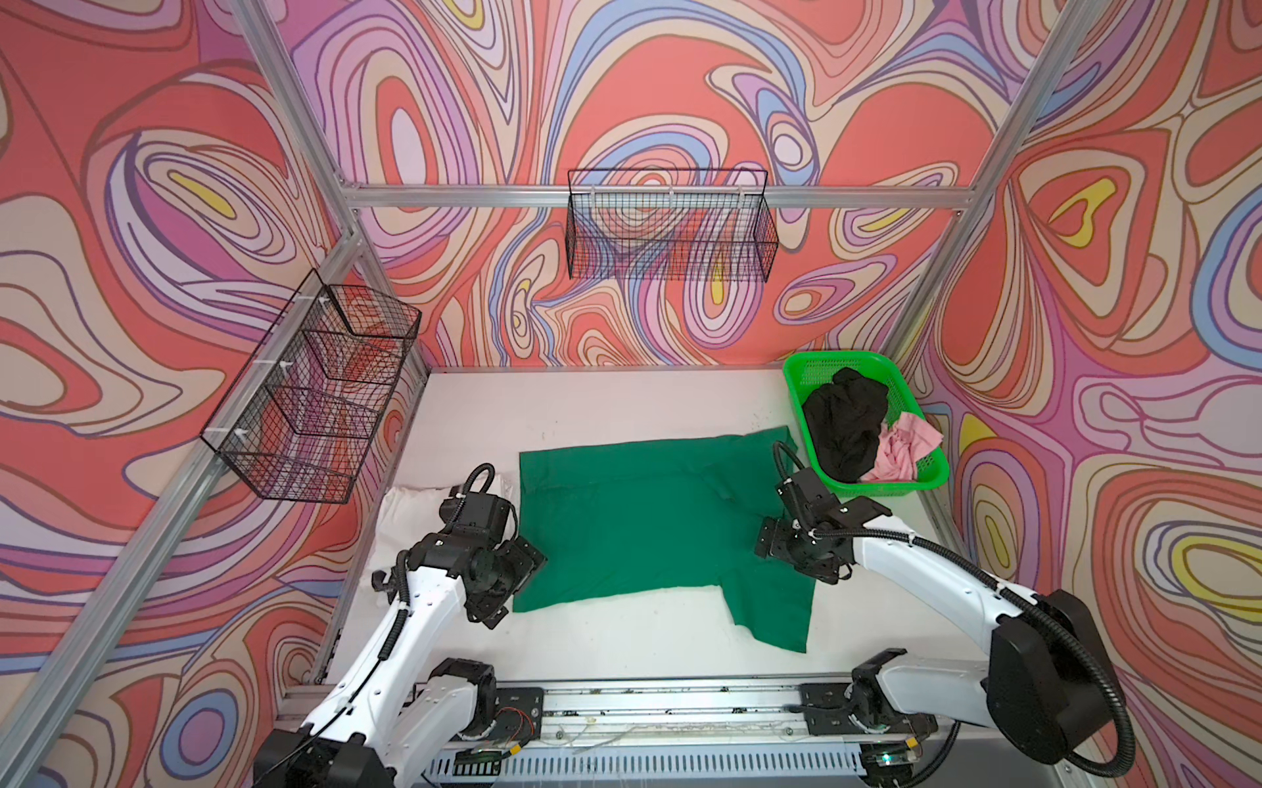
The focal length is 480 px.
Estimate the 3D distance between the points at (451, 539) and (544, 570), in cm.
35.1
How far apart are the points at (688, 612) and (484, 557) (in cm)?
41.9
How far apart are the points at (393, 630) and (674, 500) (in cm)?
59.7
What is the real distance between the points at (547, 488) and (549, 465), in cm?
5.5
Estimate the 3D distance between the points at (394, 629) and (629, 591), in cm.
46.6
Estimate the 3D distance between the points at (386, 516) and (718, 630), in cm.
64.4
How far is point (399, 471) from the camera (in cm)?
104.0
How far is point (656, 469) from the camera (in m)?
1.040
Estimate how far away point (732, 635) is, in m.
0.827
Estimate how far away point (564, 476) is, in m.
1.027
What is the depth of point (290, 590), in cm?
78.5
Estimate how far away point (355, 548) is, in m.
0.975
